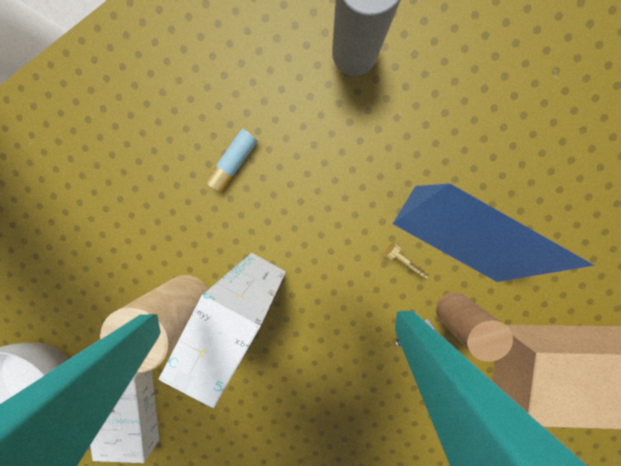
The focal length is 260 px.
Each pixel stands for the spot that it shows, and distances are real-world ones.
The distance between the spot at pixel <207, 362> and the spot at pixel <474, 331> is 166 millimeters.
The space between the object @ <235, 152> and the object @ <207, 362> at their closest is 55 millimeters.
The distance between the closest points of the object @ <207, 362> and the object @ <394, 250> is 82 millimeters.
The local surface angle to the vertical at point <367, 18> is 1 deg.
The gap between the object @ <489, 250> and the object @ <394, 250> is 13 millimeters.
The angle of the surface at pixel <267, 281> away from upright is 0 deg.
